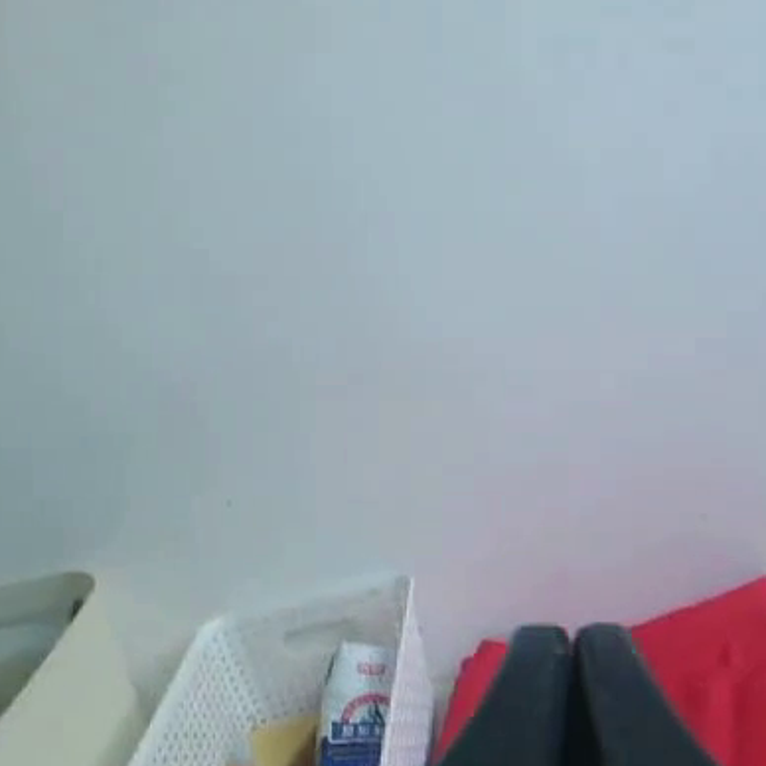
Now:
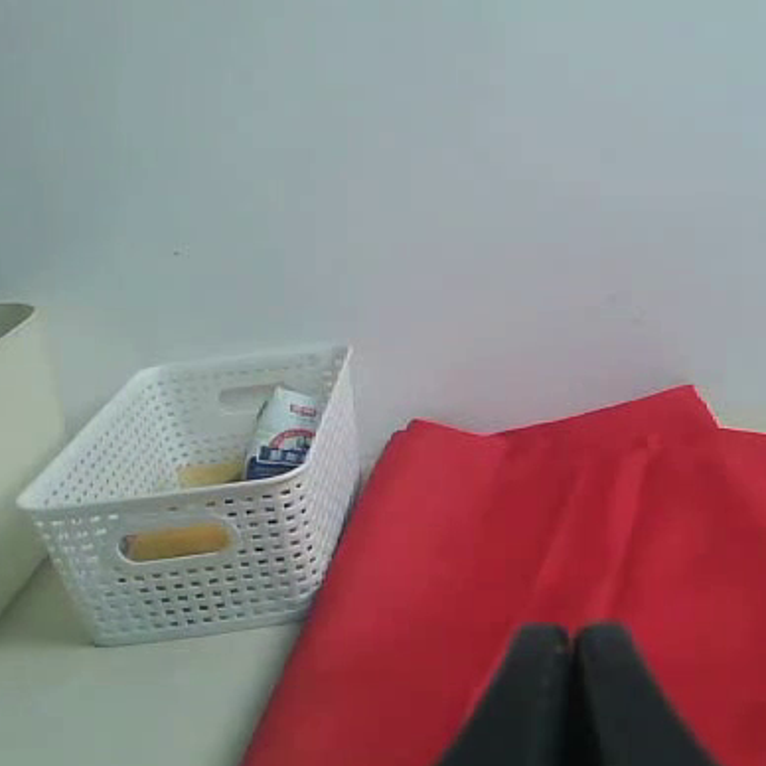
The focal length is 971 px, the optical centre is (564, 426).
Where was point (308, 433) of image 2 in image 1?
[379, 697]
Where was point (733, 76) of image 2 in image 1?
out of view
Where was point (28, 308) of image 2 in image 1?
[88, 580]
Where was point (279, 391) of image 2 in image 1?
[344, 647]
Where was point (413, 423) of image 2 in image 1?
[482, 646]
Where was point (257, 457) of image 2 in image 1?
[329, 736]
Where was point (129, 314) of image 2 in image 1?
[189, 570]
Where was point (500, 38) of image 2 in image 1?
[538, 271]
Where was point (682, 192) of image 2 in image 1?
[739, 393]
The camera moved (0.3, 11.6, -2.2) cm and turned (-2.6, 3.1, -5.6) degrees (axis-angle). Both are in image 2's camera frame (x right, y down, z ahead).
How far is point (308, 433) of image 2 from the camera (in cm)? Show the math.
Match in image 1: (379, 697)
Lens distortion: small
With the camera's turn undone = (379, 697) rotated by (2.6, -3.1, 5.6) degrees = (303, 631)
Shift in y = 631 - 433 = 198 px
Pixels from centre = 631 - 426 = 205 px
Depth = (focal length · move down - pixels from centre · move ahead) / shift = (971 · 11.6 - 205 · (-2.2)) / 198 = (11263.6 - (-451)) / 198 = 11714.6 / 198 = 59.2 cm
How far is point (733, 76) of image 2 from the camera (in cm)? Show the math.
Match in image 1: out of view, so can't triangulate
Depth ≈ 62.0 cm
